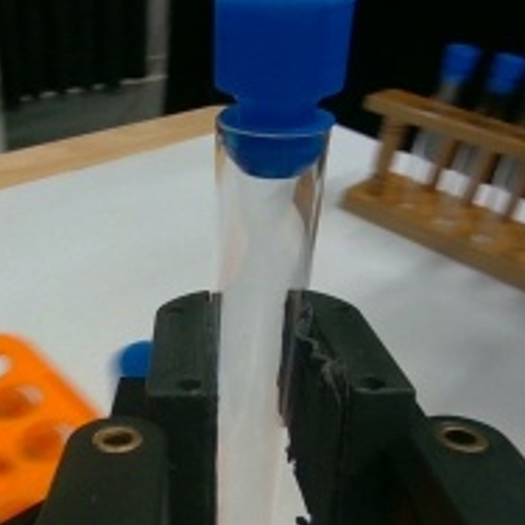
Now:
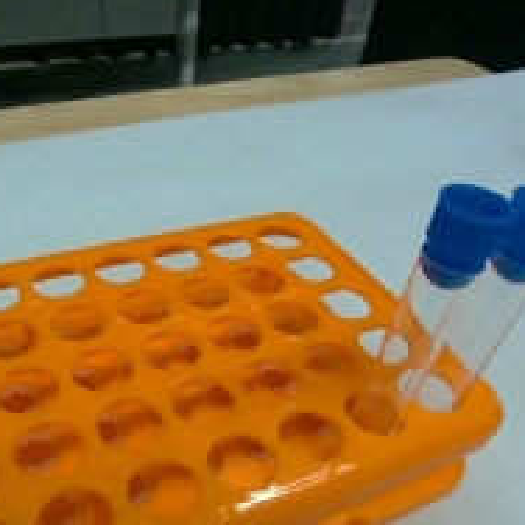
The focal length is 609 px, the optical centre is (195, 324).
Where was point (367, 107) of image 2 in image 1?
[131, 172]
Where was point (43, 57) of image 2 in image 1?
out of view
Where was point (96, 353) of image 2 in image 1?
out of view
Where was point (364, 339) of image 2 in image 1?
hidden
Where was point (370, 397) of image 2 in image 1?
out of view
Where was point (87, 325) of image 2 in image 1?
out of view
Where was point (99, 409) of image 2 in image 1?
out of view
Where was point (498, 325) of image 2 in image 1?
hidden
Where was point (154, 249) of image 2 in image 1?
out of view
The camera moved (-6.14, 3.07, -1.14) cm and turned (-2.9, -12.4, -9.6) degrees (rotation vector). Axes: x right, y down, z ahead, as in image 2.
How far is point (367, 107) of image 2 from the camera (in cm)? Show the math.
Match in image 1: (131, 172)
Lens distortion: small
With the camera's turn undone = (131, 172) rotated by (2.9, 12.4, 9.6) degrees = (292, 140)
Disparity in x = 292 − 367 = -75 px
Pixels from centre = 292 − 195 = 97 px
Depth = (focal length × move right − pixels from centre × move ahead) ÷ disparity = (609 × (-6.14) − 97 × (-1.14)) ÷ (-75) = (-3739.26 − (-110.58)) ÷ (-75) = -3628.68 ÷ (-75) = 48.4 cm
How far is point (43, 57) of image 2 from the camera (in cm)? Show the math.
Match in image 1: out of view, so can't triangulate
Depth ≈ 204.3 cm
